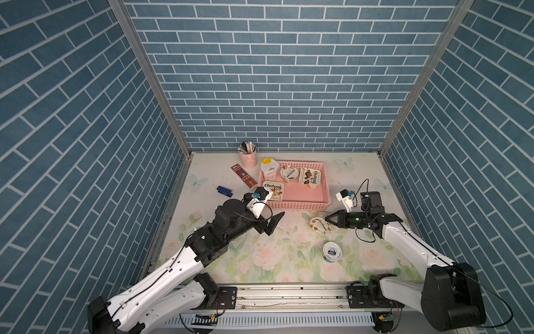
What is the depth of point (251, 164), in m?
1.141
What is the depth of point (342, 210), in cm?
75.6
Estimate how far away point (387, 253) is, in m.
0.865
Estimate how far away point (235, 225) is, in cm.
53.2
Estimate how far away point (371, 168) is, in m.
1.177
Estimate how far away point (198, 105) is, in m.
1.025
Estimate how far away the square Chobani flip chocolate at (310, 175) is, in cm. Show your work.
Real size: about 11.7 cm
Opposite edges: (299, 175), (321, 175)
Size in the image = 321 - 299 = 22 px
Focal length: about 200 px
Distance from the camera = focal length * real size / size in the image = 200 * 11.7 / 22 = 106.4 cm
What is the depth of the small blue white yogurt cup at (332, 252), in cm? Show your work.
Real size: about 8.0 cm
Opposite edges: (332, 241), (332, 262)
Size in the image = 262 - 241 = 21 px
Distance from the camera = focal length * real size / size in the image = 200 * 8.0 / 21 = 76.2 cm
